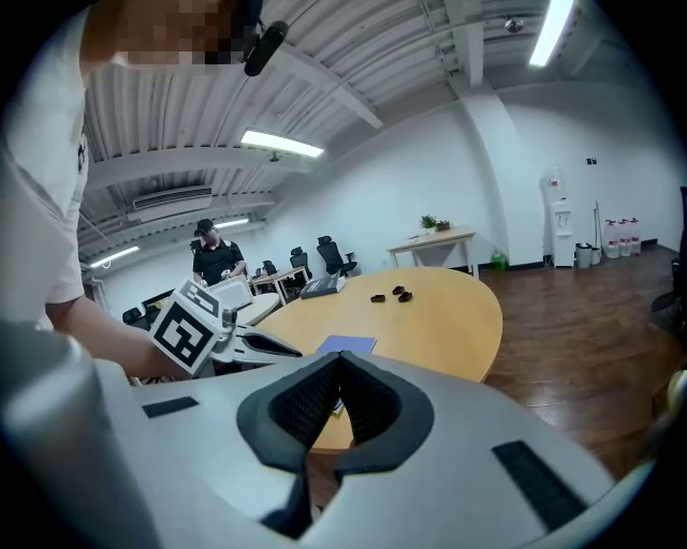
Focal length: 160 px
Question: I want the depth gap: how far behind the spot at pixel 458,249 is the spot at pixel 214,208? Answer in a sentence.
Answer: The camera's distance to the spot at pixel 214,208 is greater than its distance to the spot at pixel 458,249 by 0.84 metres.

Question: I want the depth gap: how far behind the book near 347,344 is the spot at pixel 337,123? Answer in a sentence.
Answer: The camera's distance to the spot at pixel 337,123 is greater than its distance to the book near 347,344 by 1.84 metres.

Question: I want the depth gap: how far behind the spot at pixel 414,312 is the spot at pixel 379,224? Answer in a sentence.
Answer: The camera's distance to the spot at pixel 379,224 is greater than its distance to the spot at pixel 414,312 by 2.49 metres.

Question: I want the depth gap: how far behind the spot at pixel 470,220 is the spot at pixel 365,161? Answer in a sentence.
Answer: The camera's distance to the spot at pixel 365,161 is greater than its distance to the spot at pixel 470,220 by 0.58 metres.

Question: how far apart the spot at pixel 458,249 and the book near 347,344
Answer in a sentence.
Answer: In the real scene, the spot at pixel 458,249 and the book near 347,344 are separated by 2.70 metres, point to point.

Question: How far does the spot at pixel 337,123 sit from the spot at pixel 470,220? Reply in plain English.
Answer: Straight-line distance, the spot at pixel 470,220 to the spot at pixel 337,123: 2.74 metres.

